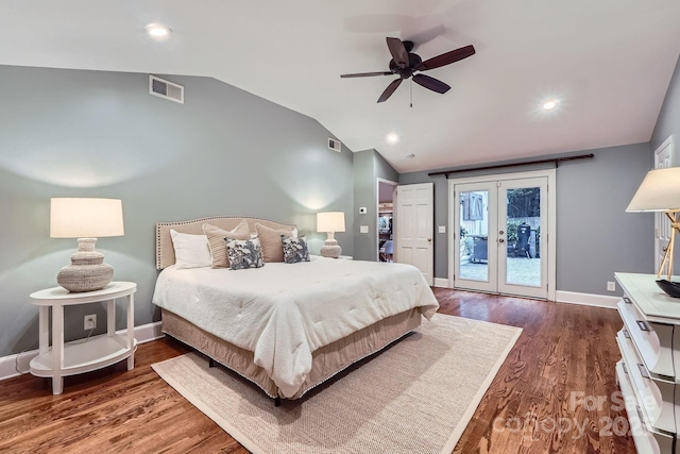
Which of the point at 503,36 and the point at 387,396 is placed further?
the point at 503,36

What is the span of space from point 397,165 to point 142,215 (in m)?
4.37

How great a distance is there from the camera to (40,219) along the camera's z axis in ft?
8.17

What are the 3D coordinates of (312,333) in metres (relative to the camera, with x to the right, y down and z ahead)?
(-0.17, 0.68, 1.96)

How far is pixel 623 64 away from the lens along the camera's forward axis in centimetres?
289

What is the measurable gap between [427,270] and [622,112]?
351cm

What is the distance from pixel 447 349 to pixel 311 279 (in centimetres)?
150

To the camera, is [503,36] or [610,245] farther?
[610,245]

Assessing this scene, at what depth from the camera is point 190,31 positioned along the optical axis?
2.41m

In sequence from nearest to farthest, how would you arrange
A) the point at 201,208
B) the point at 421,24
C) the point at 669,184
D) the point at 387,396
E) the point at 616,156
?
the point at 669,184 < the point at 387,396 < the point at 421,24 < the point at 201,208 < the point at 616,156

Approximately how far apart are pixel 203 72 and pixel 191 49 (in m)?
0.65

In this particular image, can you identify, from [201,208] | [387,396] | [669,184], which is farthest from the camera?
[201,208]

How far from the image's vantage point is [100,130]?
2.79m

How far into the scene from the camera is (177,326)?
2836 mm

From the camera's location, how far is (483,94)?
3.60 m

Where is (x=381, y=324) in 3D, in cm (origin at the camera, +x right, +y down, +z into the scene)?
(37, 86, 269)

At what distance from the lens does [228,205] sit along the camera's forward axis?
379 centimetres

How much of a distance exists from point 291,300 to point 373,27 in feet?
7.72

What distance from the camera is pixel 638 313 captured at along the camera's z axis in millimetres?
1704

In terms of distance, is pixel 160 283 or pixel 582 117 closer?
pixel 160 283

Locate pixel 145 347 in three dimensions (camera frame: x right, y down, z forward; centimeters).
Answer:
(-188, 116, 293)

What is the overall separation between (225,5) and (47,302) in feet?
7.94

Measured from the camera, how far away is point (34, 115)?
8.09 feet
